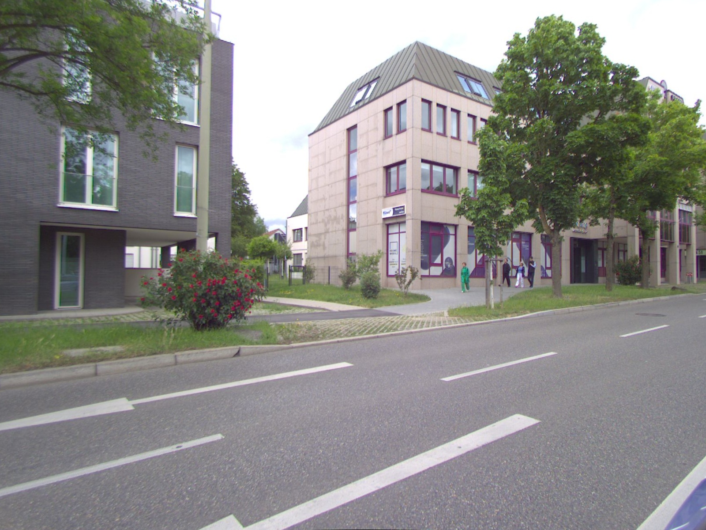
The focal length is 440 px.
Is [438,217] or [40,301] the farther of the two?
[438,217]

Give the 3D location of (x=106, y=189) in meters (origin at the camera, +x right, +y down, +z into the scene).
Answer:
(-8.68, -2.55, 15.71)

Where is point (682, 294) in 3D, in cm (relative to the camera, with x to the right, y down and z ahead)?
(1607, 140, 2084)

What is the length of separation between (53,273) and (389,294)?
12992 mm

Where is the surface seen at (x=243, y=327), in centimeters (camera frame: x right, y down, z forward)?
(-225, 125, 911)

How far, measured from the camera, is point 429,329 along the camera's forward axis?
32.7 ft

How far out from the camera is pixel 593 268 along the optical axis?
3360 cm

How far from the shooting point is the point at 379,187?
84.9 feet

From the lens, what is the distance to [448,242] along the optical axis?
2529 centimetres

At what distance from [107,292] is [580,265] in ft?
105

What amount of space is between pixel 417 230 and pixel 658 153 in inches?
451

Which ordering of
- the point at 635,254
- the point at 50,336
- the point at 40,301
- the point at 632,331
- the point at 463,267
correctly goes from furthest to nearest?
1. the point at 635,254
2. the point at 463,267
3. the point at 40,301
4. the point at 632,331
5. the point at 50,336

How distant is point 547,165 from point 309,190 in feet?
64.6

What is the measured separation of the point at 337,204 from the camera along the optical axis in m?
29.8

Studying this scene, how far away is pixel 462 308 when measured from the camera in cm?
1445

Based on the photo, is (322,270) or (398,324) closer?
(398,324)

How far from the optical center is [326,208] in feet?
102

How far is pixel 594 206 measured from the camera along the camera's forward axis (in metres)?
23.6

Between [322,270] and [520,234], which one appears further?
[322,270]

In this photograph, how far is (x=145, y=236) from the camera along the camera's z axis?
20597mm

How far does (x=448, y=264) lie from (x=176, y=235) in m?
14.5

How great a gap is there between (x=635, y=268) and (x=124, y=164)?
29.6m

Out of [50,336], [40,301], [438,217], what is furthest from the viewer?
[438,217]
